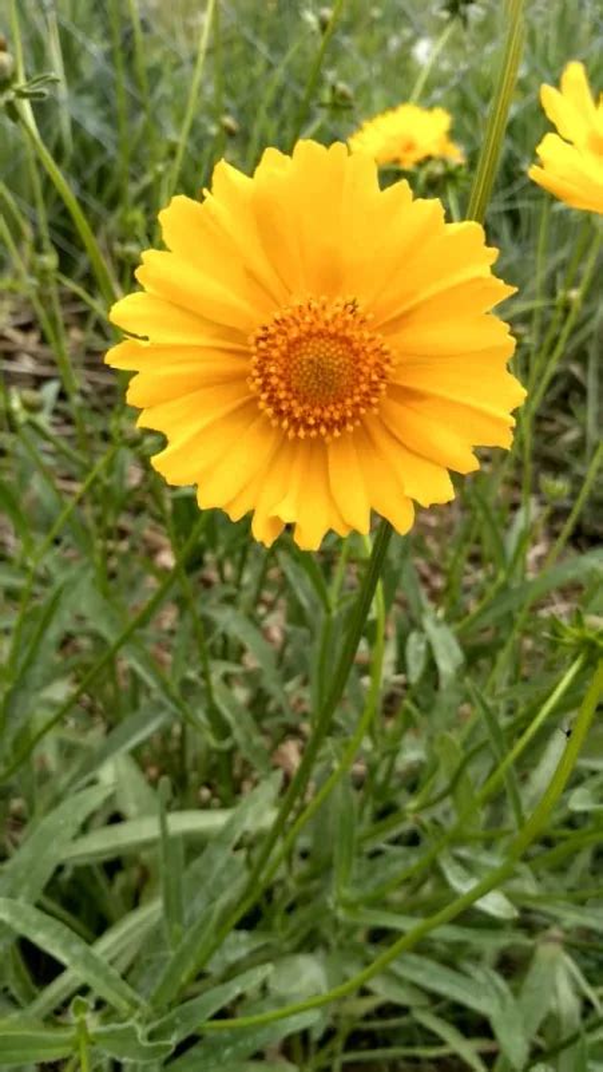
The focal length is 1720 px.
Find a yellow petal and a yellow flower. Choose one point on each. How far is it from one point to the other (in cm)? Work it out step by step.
Yellow petal: at (169, 323), depth: about 21.8 cm
Yellow flower: at (316, 345), depth: about 23.0 cm
Gap in the image plane: about 1.9 cm
Depth gap = 23.0 - 21.8 = 1.2 cm
Total distance = sqrt(gap in the image plane^2 + depth gap^2) = sqrt(1.9^2 + 1.2^2) = 2.2 cm
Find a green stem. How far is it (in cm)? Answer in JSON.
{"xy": [309, 756], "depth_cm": 24.3}
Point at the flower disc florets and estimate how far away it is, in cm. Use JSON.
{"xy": [318, 367], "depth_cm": 23.4}
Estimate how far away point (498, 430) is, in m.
0.22
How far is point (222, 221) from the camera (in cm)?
21.2
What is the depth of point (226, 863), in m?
0.28
